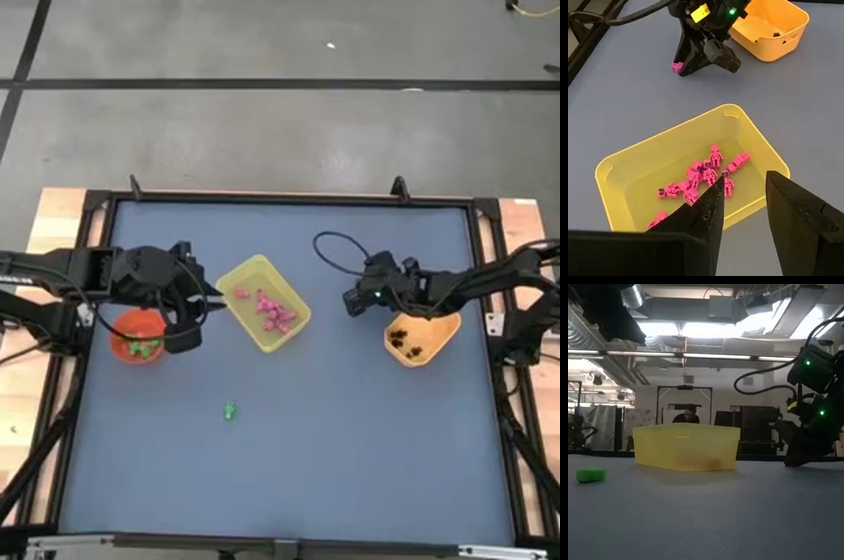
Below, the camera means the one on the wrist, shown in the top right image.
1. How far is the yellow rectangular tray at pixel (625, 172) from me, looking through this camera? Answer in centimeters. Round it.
31 centimeters.
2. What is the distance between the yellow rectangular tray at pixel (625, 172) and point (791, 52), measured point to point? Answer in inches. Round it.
14 inches.
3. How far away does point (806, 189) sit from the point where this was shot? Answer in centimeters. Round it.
31 centimeters.
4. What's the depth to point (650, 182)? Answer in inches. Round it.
13 inches.
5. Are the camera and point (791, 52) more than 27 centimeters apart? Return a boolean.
True
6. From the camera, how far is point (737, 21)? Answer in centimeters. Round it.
51 centimeters.
